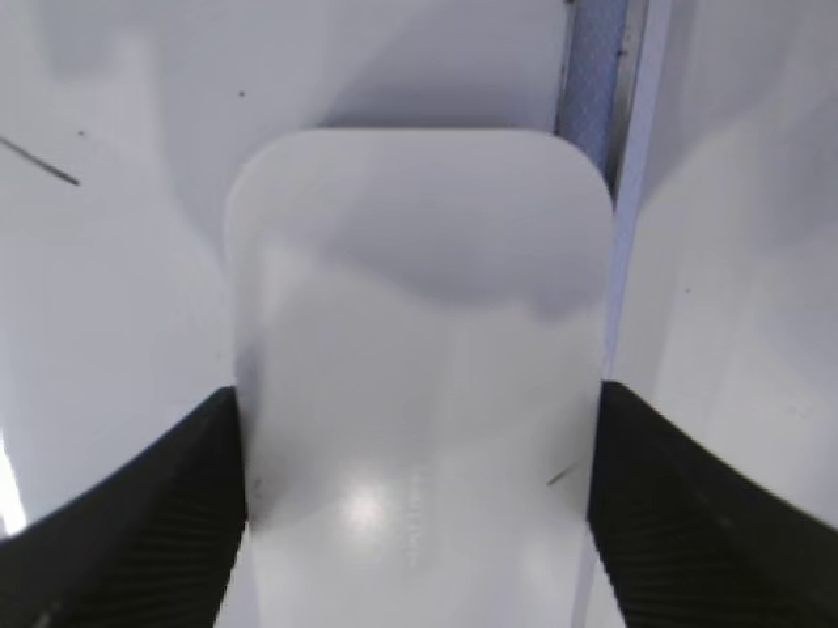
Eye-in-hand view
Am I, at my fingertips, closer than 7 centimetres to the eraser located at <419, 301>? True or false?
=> True.
